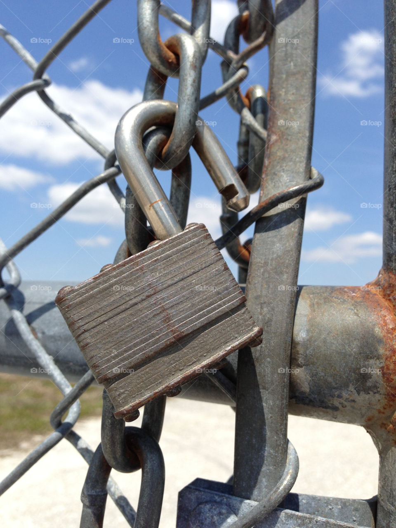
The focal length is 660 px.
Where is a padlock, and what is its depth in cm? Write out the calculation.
Position in the image: (158, 291)
Edge pixels: (150, 399), (169, 103)
Size in pixels = √((169 - 150)² + (399 - 103)²) = 297 px
Physical size ≈ 7.5 cm
Depth = focal length × physical size / size in pixels = 660 × 7.5 / 297 = 16.7 cm
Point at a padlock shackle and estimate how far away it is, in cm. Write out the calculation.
Position in the image: (147, 175)
Edge pixels: (118, 124), (241, 209)
Size in pixels = √((241 - 118)² + (209 - 124)²) = 150 px
Physical size ≈ 4.1 cm
Depth = focal length × physical size / size in pixels = 660 × 4.1 / 150 = 18.0 cm
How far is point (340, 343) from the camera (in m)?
0.17
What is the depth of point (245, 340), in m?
0.17
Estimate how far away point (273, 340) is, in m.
0.18
